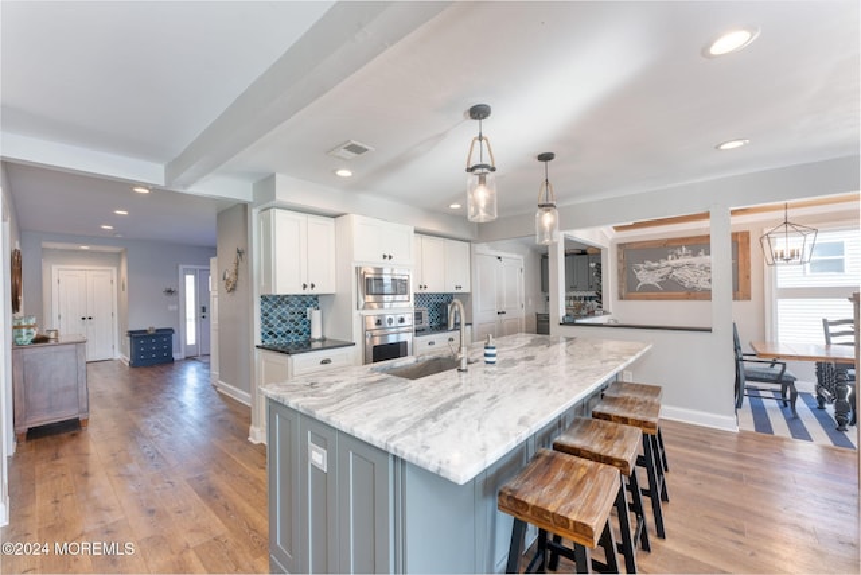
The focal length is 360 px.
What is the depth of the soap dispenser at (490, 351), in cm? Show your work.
Edge pixels: (490, 334), (490, 364)
Real span: about 19.1 cm
Span in pixels = 364 - 334 = 30 px
Distance from the camera = focal length * real span / span in pixels = 360 * 19.1 / 30 = 229.2 cm
